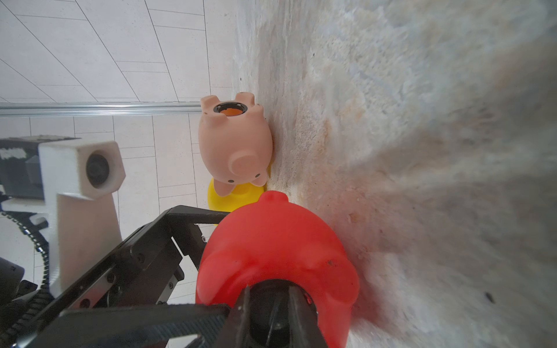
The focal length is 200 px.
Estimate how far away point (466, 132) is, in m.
0.067
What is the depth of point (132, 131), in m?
0.754
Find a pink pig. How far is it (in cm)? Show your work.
Position in the image: (235, 132)
Edges: (199, 150), (270, 131)
Size in pixels = √((270 − 199)² + (150 − 131)²) = 73 px
Physical size ≈ 9.4 cm
Depth = focal length × physical size ÷ size in pixels = 200 × 9.4 ÷ 73 = 25.8 cm
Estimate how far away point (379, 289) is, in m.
0.113
